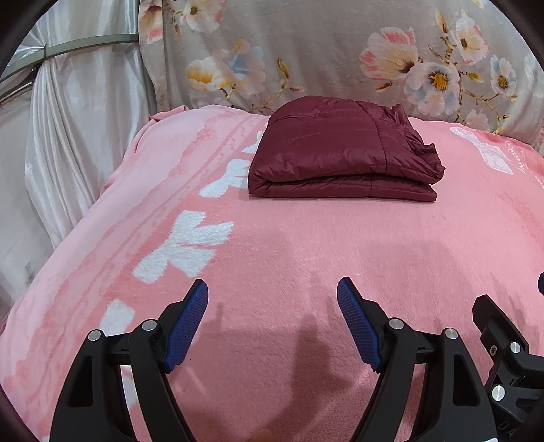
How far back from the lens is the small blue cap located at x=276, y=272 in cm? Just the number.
small blue cap not visible
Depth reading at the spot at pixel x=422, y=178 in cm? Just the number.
21
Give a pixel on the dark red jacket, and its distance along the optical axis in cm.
x=343, y=153, 23 cm
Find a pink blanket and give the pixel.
x=306, y=245
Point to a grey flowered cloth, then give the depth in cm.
x=323, y=51, 40 cm
